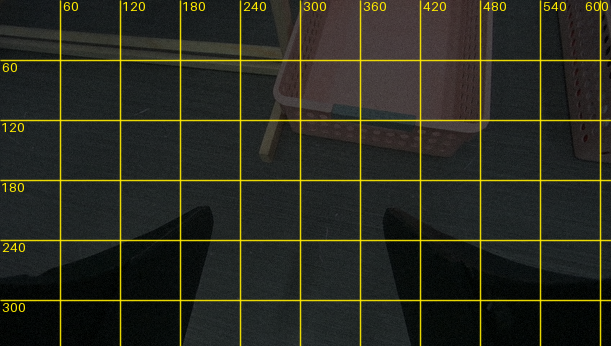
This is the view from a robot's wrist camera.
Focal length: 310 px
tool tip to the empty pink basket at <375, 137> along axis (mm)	177
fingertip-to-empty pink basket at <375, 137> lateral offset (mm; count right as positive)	+86
